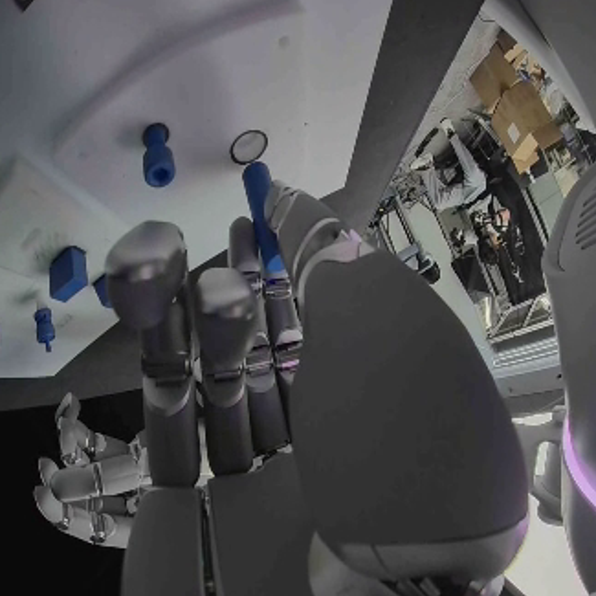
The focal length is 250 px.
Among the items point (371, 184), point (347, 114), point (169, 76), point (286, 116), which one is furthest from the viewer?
point (371, 184)

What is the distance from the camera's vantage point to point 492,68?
42.17 inches

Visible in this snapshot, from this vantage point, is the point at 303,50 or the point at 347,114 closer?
the point at 303,50

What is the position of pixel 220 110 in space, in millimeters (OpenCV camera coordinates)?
(-37, -68, 100)

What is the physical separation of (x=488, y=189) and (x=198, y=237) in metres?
2.931

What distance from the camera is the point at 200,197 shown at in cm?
14.5

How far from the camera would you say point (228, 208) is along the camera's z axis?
0.171 m

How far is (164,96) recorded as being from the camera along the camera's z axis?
7.9 cm

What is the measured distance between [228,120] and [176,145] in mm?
26

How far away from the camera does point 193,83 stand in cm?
8.2

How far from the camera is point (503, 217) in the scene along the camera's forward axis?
1960 mm

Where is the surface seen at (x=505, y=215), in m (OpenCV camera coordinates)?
(2.154, -0.721, 1.946)

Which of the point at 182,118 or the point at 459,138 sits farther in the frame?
the point at 459,138

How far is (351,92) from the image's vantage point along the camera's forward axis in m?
0.131

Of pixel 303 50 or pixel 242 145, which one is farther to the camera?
pixel 242 145

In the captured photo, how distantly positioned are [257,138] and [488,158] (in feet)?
9.642

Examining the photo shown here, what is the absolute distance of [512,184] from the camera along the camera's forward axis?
1.864m

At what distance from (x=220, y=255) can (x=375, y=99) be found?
172 millimetres

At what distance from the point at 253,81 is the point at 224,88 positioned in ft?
0.045

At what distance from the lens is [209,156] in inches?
4.76

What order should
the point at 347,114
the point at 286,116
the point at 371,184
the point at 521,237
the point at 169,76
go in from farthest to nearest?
the point at 521,237
the point at 371,184
the point at 347,114
the point at 286,116
the point at 169,76

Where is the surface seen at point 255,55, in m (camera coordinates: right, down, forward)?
(-0.020, -0.081, 0.085)

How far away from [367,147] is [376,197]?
0.397ft
